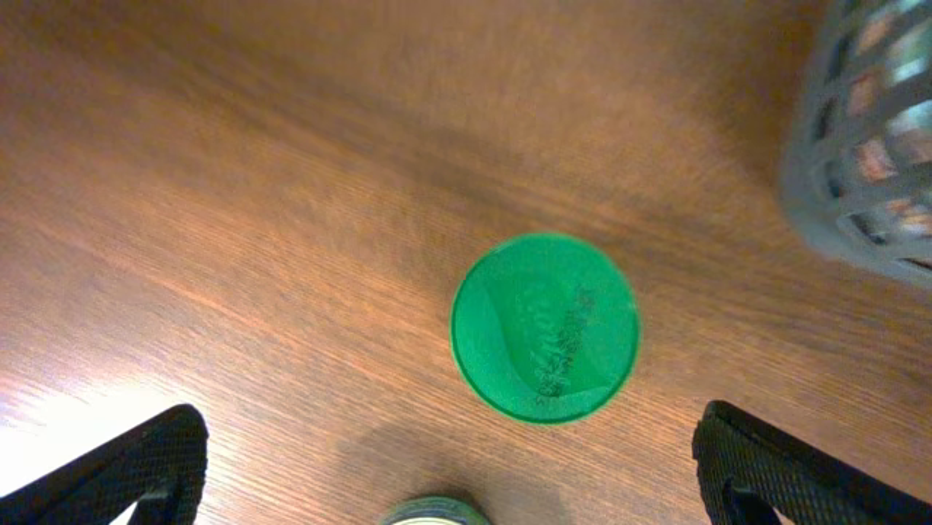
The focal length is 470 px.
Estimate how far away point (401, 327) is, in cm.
24.6
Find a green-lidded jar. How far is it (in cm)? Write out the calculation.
Position in the image: (545, 333)
Edges: (545, 234), (545, 423)
Span in pixels = 423 - 234 = 189 px
True span ≈ 6.4 cm
Distance from the camera = focal length × true span / span in pixels = 470 × 6.4 / 189 = 15.9 cm
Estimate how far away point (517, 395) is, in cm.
15.8
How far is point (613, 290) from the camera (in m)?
0.160
